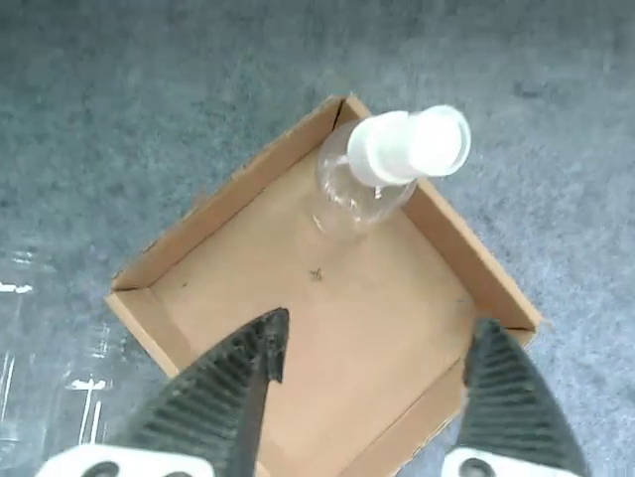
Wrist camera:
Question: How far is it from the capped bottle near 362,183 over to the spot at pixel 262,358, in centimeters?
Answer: 8.1 cm

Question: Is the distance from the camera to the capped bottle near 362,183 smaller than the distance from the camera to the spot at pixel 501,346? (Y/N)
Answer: N

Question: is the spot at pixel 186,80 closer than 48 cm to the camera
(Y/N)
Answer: Y

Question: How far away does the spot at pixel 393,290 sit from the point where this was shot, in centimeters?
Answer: 25.9 cm

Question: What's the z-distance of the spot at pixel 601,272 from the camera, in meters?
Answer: 0.272 m

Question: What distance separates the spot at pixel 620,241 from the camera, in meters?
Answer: 0.274 m

